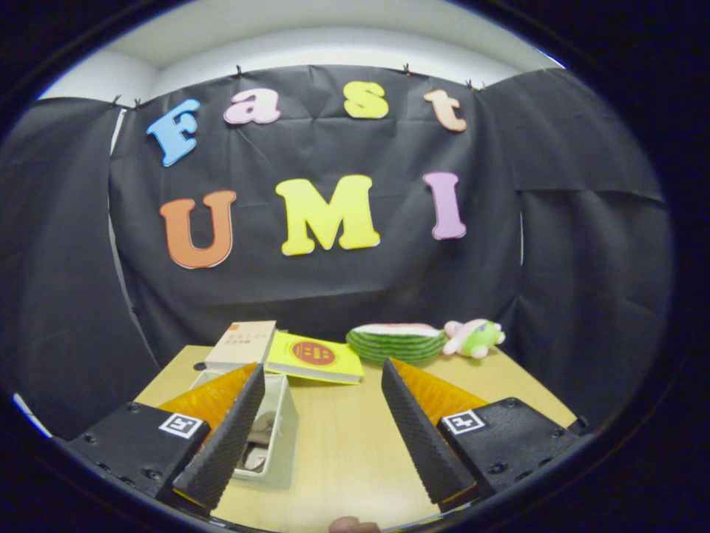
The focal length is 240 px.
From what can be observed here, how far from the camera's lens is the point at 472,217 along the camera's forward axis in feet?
2.782

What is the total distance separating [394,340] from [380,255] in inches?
14.04

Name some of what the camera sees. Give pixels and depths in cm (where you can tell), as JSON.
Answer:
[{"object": "storage box", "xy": [276, 437]}, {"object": "wooden table", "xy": [350, 443], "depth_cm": 35.2}, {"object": "yellow book", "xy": [314, 357], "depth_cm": 60.1}, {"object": "watermelon-slice toy", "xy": [398, 342], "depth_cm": 60.4}, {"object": "small plush toy", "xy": [473, 337], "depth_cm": 60.2}, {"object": "tan book", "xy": [242, 344], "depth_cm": 59.1}]

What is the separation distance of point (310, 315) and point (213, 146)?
0.854m

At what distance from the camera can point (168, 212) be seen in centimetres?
71.2

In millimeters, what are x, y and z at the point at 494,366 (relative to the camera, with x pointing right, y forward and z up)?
(450, 580, -346)

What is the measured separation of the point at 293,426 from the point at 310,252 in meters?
0.625

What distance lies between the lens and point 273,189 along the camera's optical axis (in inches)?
30.21

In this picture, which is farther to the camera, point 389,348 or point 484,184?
point 484,184

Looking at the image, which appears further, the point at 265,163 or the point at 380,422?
the point at 265,163

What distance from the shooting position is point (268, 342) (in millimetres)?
619

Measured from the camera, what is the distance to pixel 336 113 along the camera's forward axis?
0.741 m

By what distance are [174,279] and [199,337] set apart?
1.000 ft

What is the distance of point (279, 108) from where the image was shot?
707 millimetres

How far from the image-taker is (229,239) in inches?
30.22

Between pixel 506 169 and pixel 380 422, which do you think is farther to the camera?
pixel 506 169

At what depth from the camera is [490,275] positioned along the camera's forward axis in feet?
2.917

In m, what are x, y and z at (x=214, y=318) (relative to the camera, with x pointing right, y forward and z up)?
(-0.541, 0.795, -0.237)
